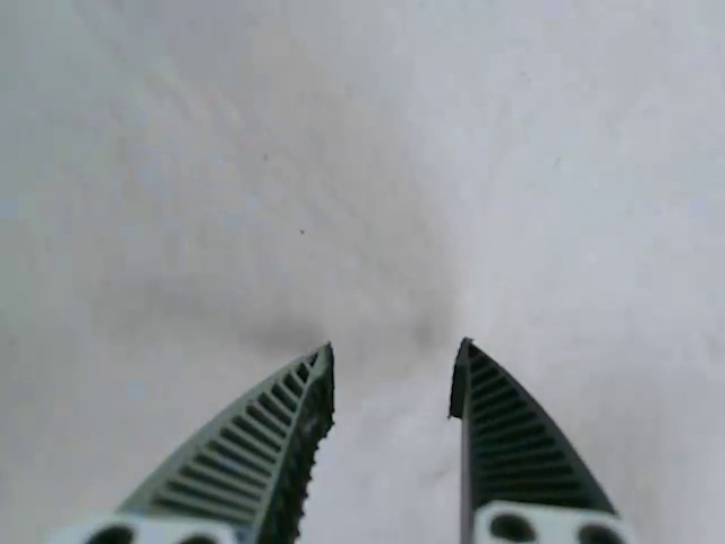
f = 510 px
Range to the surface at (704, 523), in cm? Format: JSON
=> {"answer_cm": 16.2}
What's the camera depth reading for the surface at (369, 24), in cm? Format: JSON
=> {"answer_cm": 13.3}
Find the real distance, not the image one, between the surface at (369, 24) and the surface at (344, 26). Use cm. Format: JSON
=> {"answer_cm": 0.6}
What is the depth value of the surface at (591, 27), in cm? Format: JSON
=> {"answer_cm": 13.8}
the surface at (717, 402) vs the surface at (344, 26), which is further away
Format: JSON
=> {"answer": "surface at (717, 402)"}
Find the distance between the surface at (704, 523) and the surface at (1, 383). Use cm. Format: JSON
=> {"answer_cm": 21.8}
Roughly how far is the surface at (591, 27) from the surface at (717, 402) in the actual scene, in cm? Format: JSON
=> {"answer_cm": 11.7}
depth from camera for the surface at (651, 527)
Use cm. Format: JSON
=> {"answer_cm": 16.2}
